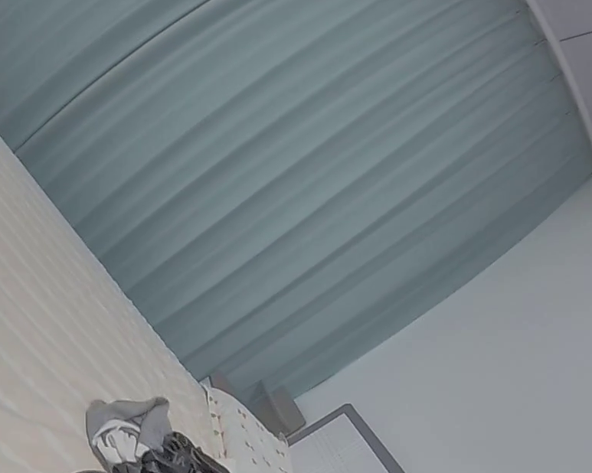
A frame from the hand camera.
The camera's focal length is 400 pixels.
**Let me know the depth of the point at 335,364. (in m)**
1.94

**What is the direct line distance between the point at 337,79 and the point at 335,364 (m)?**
1.29

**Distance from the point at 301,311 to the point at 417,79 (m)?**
1.20

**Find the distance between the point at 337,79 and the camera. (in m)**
1.81

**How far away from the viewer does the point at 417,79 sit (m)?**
1.92

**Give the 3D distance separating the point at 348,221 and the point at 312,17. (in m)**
0.90

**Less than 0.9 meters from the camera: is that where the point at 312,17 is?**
no

